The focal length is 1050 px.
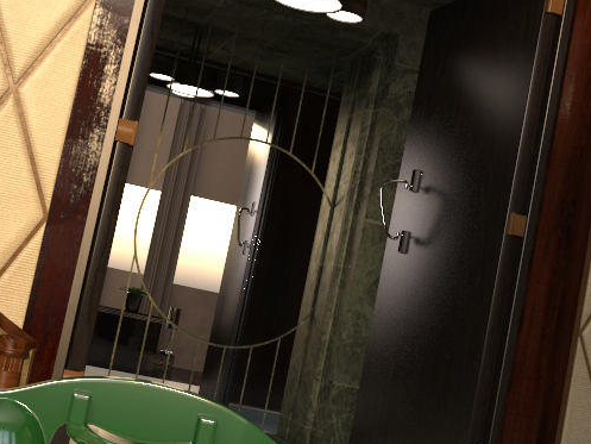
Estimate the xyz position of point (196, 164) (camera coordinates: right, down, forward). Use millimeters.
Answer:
(-437, -253, 4645)

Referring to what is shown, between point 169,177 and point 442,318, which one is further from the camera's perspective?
point 169,177

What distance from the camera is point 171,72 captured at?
4.62 meters

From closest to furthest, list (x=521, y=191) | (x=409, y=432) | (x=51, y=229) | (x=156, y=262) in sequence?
1. (x=51, y=229)
2. (x=521, y=191)
3. (x=409, y=432)
4. (x=156, y=262)

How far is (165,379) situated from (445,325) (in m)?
1.65

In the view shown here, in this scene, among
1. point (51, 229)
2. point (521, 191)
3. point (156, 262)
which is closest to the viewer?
point (51, 229)

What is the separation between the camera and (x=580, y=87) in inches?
125

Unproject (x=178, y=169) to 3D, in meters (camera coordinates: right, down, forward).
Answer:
(-0.51, -0.23, 4.62)

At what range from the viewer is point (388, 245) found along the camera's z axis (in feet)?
12.5

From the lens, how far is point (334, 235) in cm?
472

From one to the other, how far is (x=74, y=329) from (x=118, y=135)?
0.53m

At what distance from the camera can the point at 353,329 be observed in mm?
4491

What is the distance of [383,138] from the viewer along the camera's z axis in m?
4.56

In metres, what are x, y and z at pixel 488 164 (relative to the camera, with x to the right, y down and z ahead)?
(0.59, -0.18, 3.30)

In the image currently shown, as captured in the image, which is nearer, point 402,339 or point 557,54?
point 557,54

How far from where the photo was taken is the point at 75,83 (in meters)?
2.61

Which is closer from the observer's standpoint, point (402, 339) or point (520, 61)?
point (520, 61)

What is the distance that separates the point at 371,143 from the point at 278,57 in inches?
23.3

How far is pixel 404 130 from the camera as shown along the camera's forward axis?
459cm

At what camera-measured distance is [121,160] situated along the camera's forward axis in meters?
2.80

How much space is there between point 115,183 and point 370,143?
201cm

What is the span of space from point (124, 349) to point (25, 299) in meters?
2.00

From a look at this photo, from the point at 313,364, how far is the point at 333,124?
1094 millimetres
